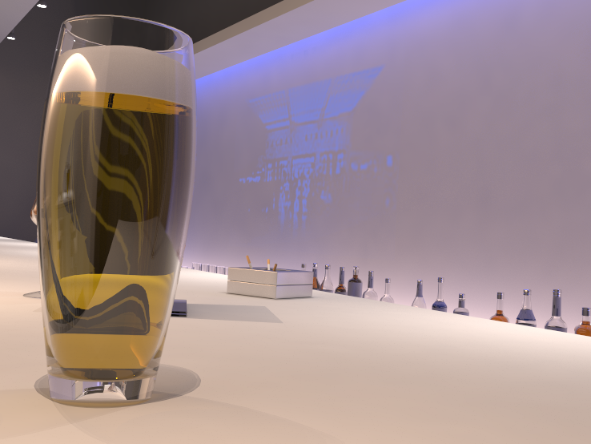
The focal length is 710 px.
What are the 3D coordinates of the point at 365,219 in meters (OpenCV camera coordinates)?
(0.39, -0.01, 3.99)

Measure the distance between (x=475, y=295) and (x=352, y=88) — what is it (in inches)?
60.1

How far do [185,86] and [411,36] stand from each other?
11.4 feet

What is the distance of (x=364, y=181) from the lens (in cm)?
402

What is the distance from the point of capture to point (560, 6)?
2944mm

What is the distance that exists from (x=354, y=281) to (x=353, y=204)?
25.7 inches

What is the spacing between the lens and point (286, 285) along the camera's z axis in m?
1.34

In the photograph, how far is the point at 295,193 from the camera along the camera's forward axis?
4644 millimetres

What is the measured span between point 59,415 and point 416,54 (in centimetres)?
351

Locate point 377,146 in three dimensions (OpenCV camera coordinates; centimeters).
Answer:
(46, -42, 394)

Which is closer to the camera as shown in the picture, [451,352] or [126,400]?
[126,400]

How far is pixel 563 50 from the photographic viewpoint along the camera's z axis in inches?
115

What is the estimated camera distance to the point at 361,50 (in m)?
4.12

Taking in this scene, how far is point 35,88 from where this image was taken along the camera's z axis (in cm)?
688

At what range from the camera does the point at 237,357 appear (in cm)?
67

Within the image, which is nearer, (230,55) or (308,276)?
(308,276)

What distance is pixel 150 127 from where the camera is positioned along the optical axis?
45 cm

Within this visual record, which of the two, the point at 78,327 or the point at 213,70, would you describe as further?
the point at 213,70

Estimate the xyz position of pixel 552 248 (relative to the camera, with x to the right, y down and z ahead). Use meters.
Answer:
(1.06, 0.11, 2.92)

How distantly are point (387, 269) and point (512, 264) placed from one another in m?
0.85

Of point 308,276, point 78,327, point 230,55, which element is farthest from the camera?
point 230,55

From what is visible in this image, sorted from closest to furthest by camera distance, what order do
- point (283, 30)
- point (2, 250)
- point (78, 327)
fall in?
1. point (78, 327)
2. point (2, 250)
3. point (283, 30)

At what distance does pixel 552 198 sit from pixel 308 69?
214 cm
